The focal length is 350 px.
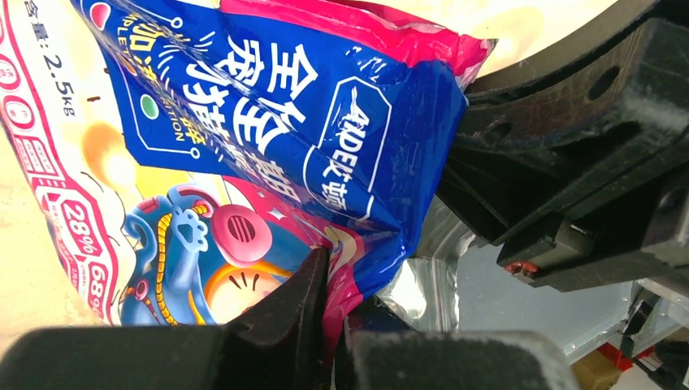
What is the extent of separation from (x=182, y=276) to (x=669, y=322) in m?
1.262

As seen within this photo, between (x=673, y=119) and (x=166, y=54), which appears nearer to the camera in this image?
(x=673, y=119)

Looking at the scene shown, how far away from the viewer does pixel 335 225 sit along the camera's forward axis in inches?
4.73

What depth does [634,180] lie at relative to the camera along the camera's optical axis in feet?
0.245

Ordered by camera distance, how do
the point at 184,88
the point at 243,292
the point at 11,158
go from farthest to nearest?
1. the point at 11,158
2. the point at 243,292
3. the point at 184,88

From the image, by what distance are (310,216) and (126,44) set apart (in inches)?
3.66

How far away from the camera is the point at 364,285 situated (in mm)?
93

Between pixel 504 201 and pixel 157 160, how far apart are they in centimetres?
14.7

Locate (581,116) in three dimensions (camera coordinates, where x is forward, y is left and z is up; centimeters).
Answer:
(7.3, -4.9, 1.7)

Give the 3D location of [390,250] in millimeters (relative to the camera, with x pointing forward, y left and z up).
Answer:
(93, -11, -14)

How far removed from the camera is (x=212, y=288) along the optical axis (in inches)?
6.17

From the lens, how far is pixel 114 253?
17.0 centimetres

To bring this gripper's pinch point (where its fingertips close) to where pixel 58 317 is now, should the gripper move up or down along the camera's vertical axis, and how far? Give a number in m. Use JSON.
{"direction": "down", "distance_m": 0.101}

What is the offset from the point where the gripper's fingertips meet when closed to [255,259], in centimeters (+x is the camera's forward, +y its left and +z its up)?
(0.4, 3.3, -0.2)

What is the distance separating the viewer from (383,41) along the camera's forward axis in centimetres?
12.4

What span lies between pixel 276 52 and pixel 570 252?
0.376ft

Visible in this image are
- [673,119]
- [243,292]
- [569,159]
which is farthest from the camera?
[243,292]

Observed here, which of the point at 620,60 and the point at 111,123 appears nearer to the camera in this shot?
the point at 620,60

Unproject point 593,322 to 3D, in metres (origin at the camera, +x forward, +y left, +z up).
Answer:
(0.797, -0.562, -0.288)

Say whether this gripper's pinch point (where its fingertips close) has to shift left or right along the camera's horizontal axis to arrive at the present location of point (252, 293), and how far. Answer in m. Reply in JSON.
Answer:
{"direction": "left", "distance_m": 0.035}

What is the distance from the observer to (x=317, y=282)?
0.349 feet

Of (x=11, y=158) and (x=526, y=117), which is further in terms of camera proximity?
(x=11, y=158)

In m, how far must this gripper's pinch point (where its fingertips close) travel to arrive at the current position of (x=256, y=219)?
0.036

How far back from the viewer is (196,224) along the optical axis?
0.157m

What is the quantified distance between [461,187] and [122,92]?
15.1cm

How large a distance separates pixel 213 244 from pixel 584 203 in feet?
0.460

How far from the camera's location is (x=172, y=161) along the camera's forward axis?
154 millimetres
